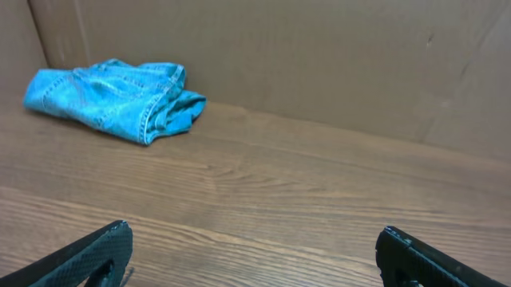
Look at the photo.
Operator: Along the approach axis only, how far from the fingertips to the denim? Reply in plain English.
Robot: 367 mm along the approach axis.
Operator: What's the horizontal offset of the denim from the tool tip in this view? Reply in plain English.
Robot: My estimate is 223 mm to the left.
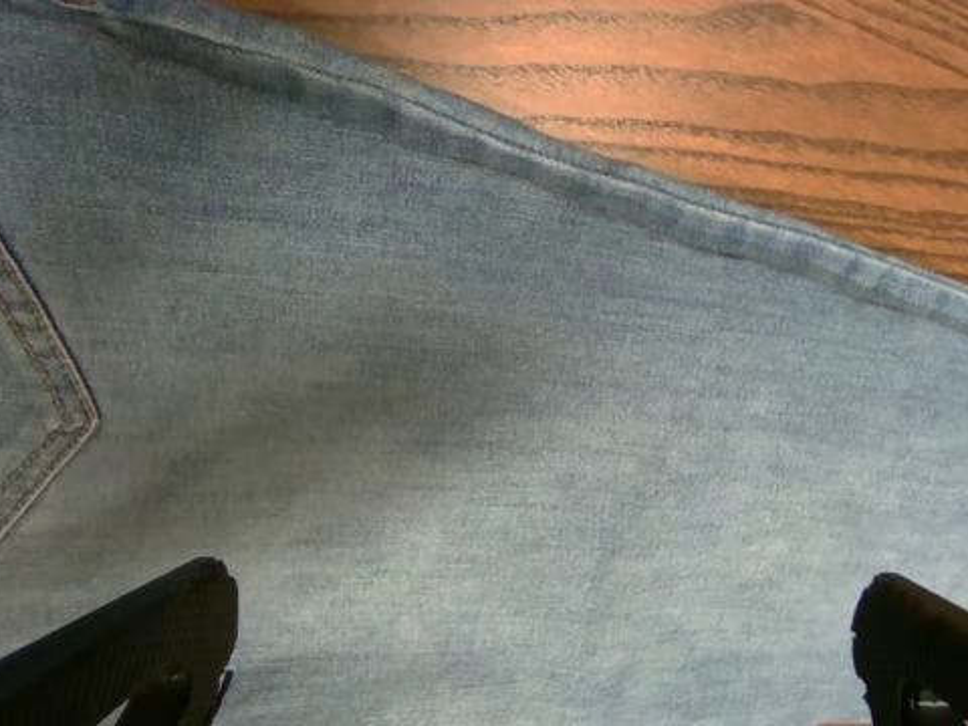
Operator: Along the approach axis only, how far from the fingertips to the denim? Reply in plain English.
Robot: 117 mm along the approach axis.
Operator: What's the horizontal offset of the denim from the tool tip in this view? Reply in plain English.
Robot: My estimate is 2 mm to the right.
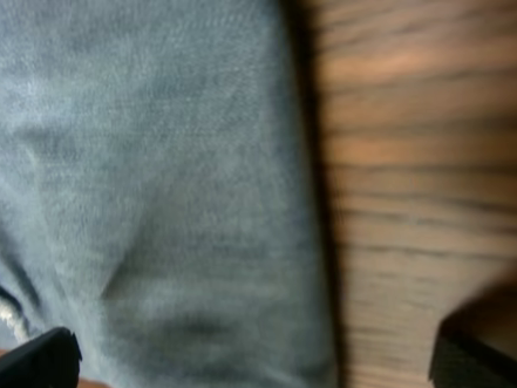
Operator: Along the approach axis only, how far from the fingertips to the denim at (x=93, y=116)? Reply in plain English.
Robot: 35 mm along the approach axis.
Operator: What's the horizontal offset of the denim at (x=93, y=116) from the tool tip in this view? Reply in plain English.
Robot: My estimate is 46 mm to the left.
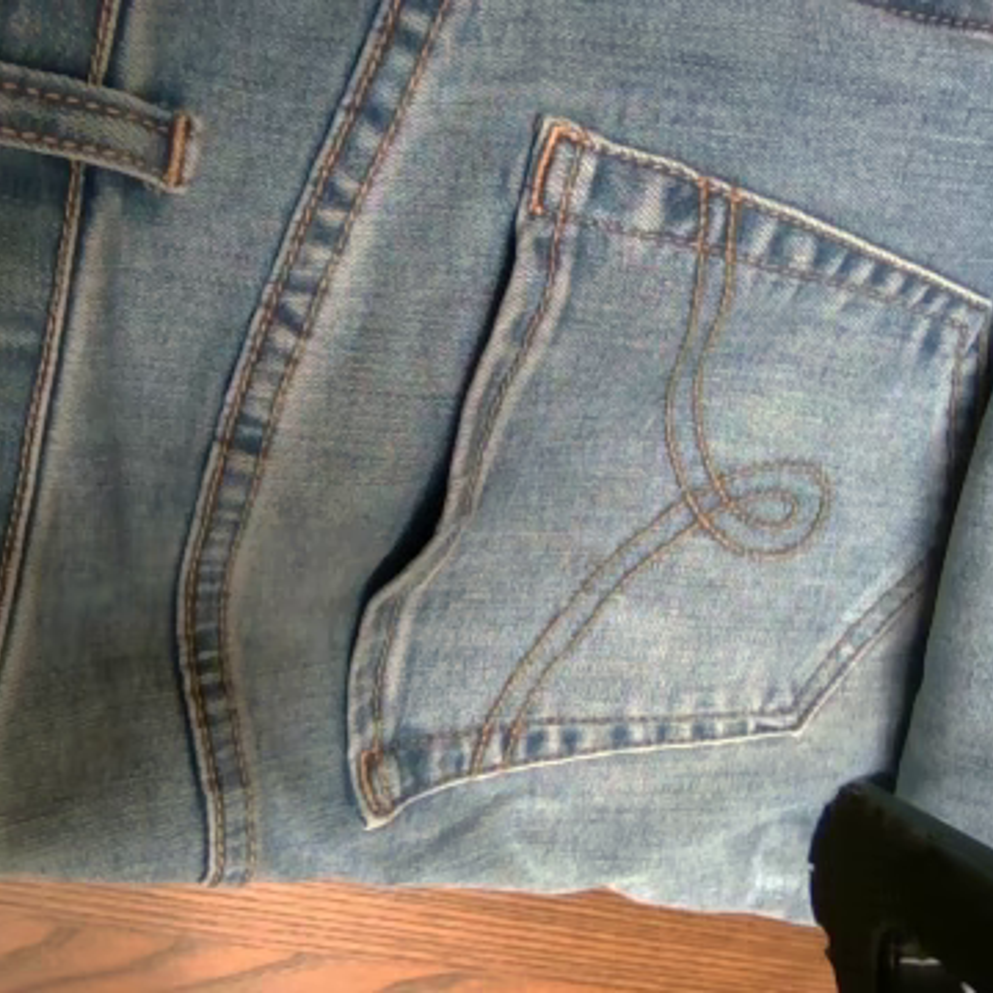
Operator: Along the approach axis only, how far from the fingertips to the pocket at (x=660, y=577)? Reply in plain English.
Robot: 107 mm along the approach axis.
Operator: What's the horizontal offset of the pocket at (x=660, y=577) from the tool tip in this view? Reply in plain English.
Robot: My estimate is 61 mm to the right.
